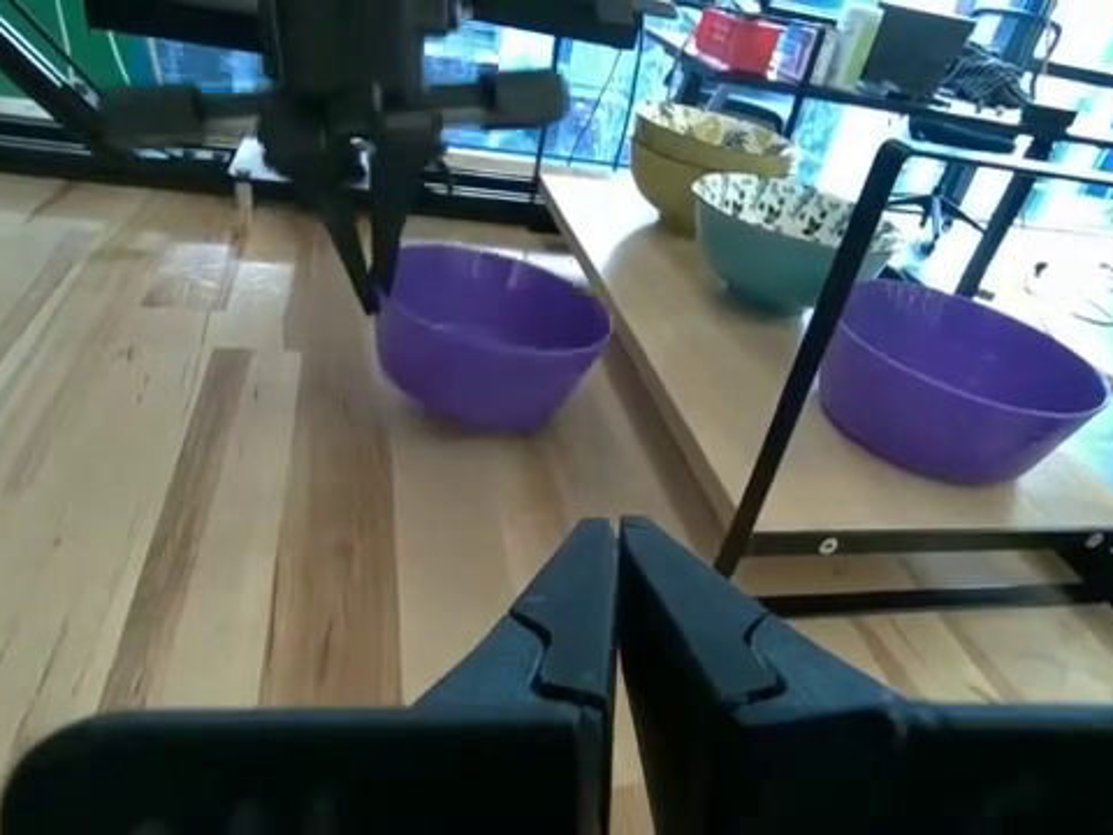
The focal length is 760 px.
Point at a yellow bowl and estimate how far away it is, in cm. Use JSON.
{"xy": [759, 154], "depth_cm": 47.5}
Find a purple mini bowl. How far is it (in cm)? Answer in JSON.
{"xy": [506, 302], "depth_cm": 41.6}
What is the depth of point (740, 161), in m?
0.473
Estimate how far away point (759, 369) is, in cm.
37.2
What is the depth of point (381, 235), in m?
0.328
